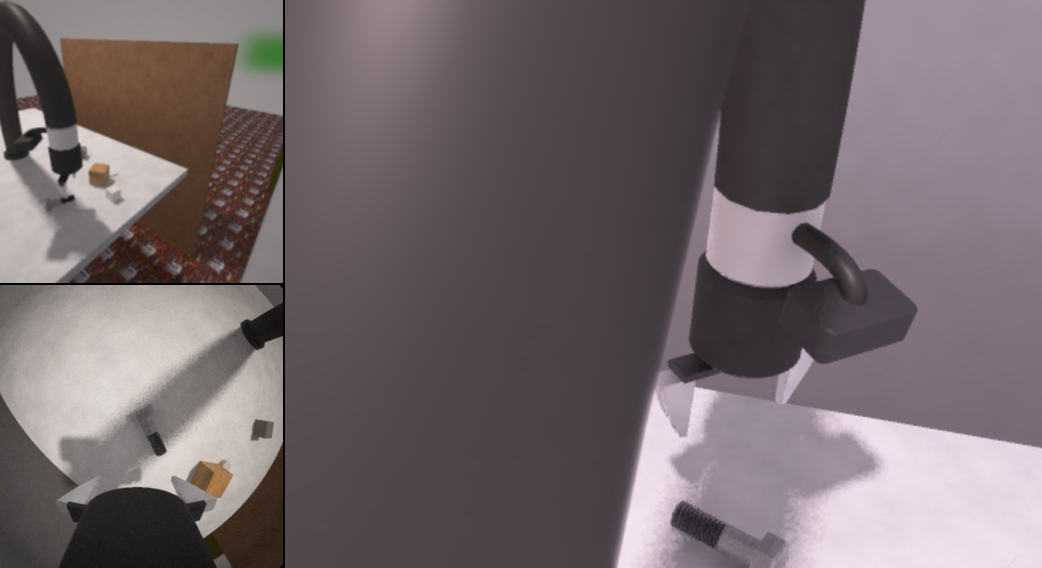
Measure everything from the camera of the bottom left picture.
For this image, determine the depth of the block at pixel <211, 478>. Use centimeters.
roughly 17.0 centimeters
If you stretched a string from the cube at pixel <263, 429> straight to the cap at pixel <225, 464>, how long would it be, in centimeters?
roughly 13.1 centimeters
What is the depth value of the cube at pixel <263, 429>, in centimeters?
roughly 19.0 centimeters
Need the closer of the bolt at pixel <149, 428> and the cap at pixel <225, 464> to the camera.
the bolt
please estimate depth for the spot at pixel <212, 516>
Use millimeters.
roughly 256 millimeters
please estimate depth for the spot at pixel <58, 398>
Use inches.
roughly 7.3 inches
